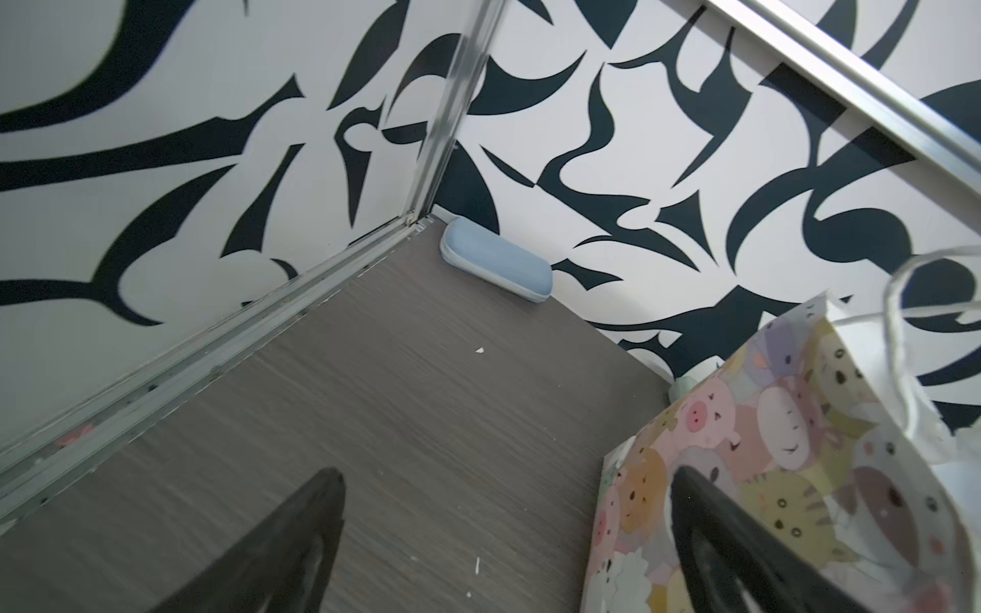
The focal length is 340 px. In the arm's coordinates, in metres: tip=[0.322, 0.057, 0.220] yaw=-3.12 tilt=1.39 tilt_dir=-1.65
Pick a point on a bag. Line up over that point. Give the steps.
Bag: pixel (785, 428)
Spot straight below the gripper: below the picture
Gap right in the picture ~ 0.187 m
Gap up in the picture ~ 0.066 m
Picture right, in the arm's axes = (cos(yaw), sin(yaw)) = (cos(-3.12), sin(-3.12)) = (-1.000, -0.022)
Picture up, in the arm's axes = (-sin(yaw), cos(yaw)) = (0.022, -1.000)
Move = gap right * picture right + gap up * picture up = 0.187 * (-1.000, -0.022) + 0.066 * (0.022, -1.000) = (-0.186, -0.070) m
New position = tip + move = (0.322, 0.057) + (-0.186, -0.070) = (0.136, -0.013) m
Length of the move = sqrt((-0.186)**2 + (-0.070)**2) = 0.199 m
Lined up to begin with (within 0.02 m)? 0.199 >= 0.02, so no
